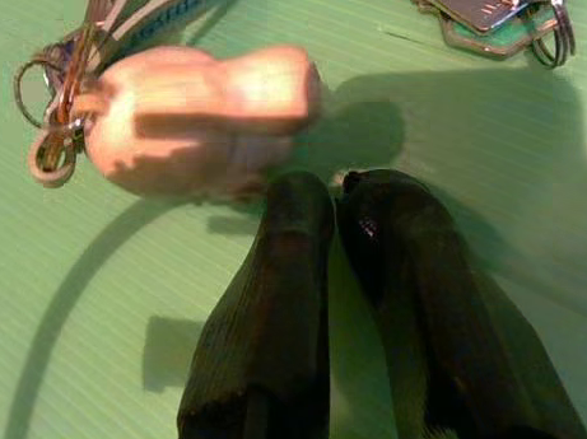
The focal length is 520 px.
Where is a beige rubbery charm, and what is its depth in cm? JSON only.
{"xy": [185, 124], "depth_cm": 9.2}
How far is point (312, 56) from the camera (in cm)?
11.8
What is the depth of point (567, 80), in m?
0.101
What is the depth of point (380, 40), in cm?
11.4
